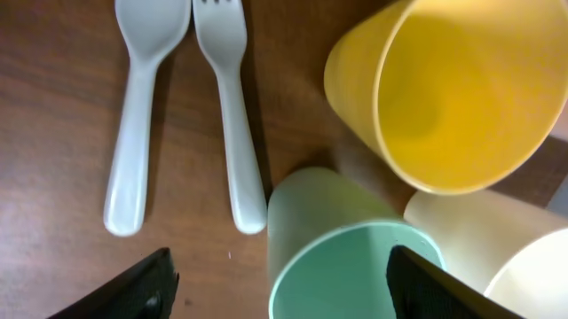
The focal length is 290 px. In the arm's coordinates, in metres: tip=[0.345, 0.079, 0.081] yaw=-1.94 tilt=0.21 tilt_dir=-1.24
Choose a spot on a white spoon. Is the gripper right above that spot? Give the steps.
White spoon: at (153, 19)
Spot straight below the gripper: (260, 169)
Offset right in the image ≈ -0.051 m
Offset up in the image ≈ 0.082 m
Image right, in the arm's axes = (cos(yaw), sin(yaw)) = (cos(-1.94), sin(-1.94)) = (-0.361, -0.933)
Image up, in the arm's axes = (-sin(yaw), cos(yaw)) = (0.933, -0.361)
Move = offset right · image right + offset up · image up = -0.051 · (-0.361, -0.933) + 0.082 · (0.933, -0.361) = (0.095, 0.018) m
Goal = tip + move = (0.345, 0.079) + (0.095, 0.018) = (0.440, 0.097) m
Distance to move = √(0.095² + 0.018²) = 0.097 m
Lined up (within 0.02 m)? 0.097 ≥ 0.02, so no
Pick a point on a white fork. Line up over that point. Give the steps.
White fork: at (217, 14)
Spot straight below the gripper: (260, 169)
Offset right in the image ≈ -0.020 m
Offset up in the image ≈ 0.085 m
Image right, in the arm's axes = (cos(yaw), sin(yaw)) = (cos(-1.94), sin(-1.94)) = (-0.361, -0.933)
Image up, in the arm's axes = (-sin(yaw), cos(yaw)) = (0.933, -0.361)
Move = offset right · image right + offset up · image up = -0.020 · (-0.361, -0.933) + 0.085 · (0.933, -0.361) = (0.087, -0.012) m
Goal = tip + move = (0.345, 0.079) + (0.087, -0.012) = (0.432, 0.067) m
Distance to move = √(0.087² + (-0.012)²) = 0.088 m
Lined up already (within 0.02 m)? 0.088 ≥ 0.02, so no
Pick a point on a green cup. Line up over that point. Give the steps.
Green cup: at (335, 230)
Spot straight below the gripper: (260, 169)
Offset right in the image ≈ 0.022 m
Offset up in the image ≈ 0.005 m (measured parallel to the ground, though from here the point appears below the landing spot)
Image right, in the arm's axes = (cos(yaw), sin(yaw)) = (cos(-1.94), sin(-1.94)) = (-0.361, -0.933)
Image up, in the arm's axes = (-sin(yaw), cos(yaw)) = (0.933, -0.361)
Move = offset right · image right + offset up · image up = 0.022 · (-0.361, -0.933) + 0.005 · (0.933, -0.361) = (-0.003, -0.022) m
Goal = tip + move = (0.345, 0.079) + (-0.003, -0.022) = (0.342, 0.057) m
Distance to move = √((-0.003)² + (-0.022)²) = 0.022 m
Lined up already (within 0.02 m)? 0.022 ≥ 0.02, so no
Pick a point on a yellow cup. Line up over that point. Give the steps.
Yellow cup: at (446, 76)
Spot straight below the gripper: (260, 169)
Offset right in the image ≈ 0.088 m
Offset up in the image ≈ 0.058 m
Image right, in the arm's axes = (cos(yaw), sin(yaw)) = (cos(-1.94), sin(-1.94)) = (-0.361, -0.933)
Image up, in the arm's axes = (-sin(yaw), cos(yaw)) = (0.933, -0.361)
Move = offset right · image right + offset up · image up = 0.088 · (-0.361, -0.933) + 0.058 · (0.933, -0.361) = (0.022, -0.103) m
Goal = tip + move = (0.345, 0.079) + (0.022, -0.103) = (0.367, -0.024) m
Distance to move = √(0.022² + (-0.103)²) = 0.105 m
Lined up already (within 0.02 m)? 0.105 ≥ 0.02, so no
